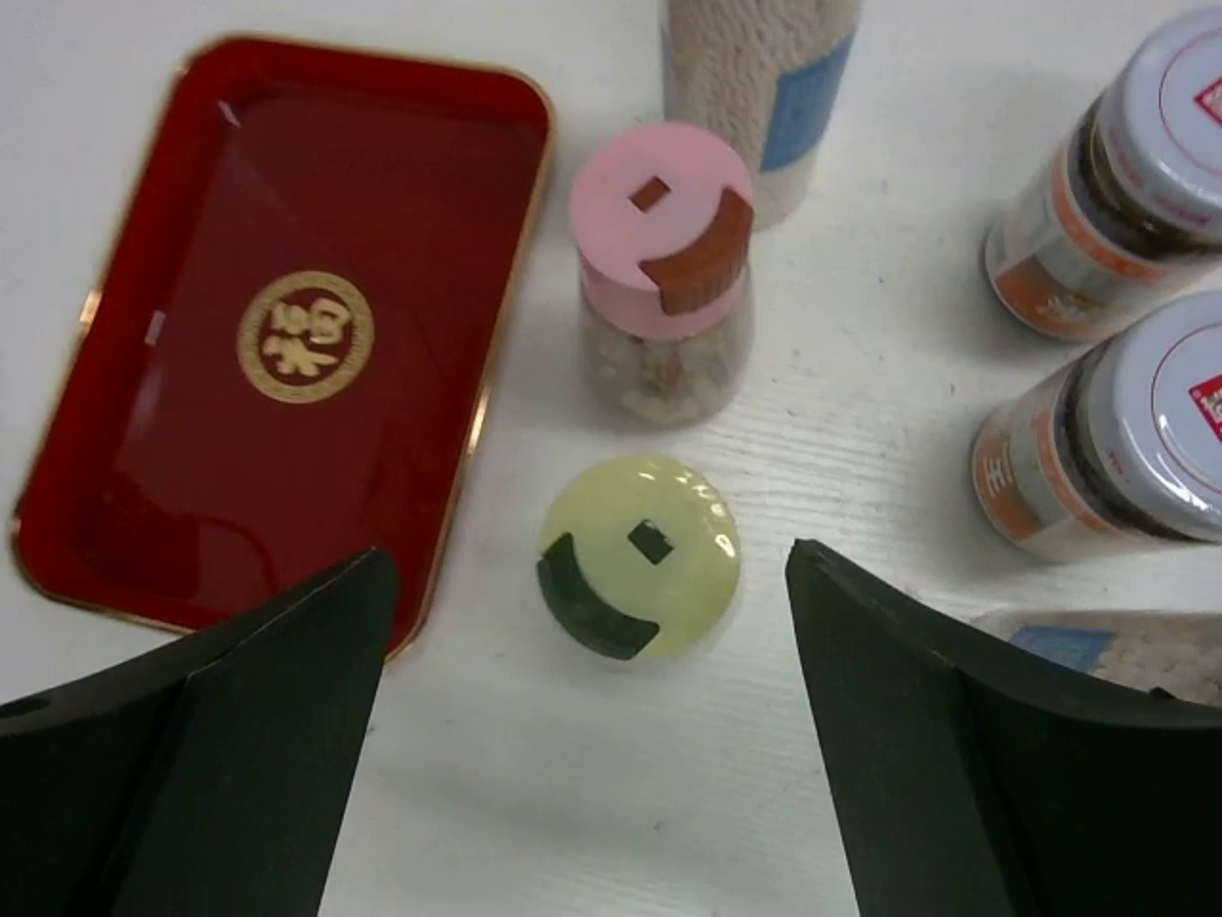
Find the depth of the pink-capped jar @ 659,201.
18.7 cm
What's the pink-capped jar @ 659,201's width?
4.3 cm
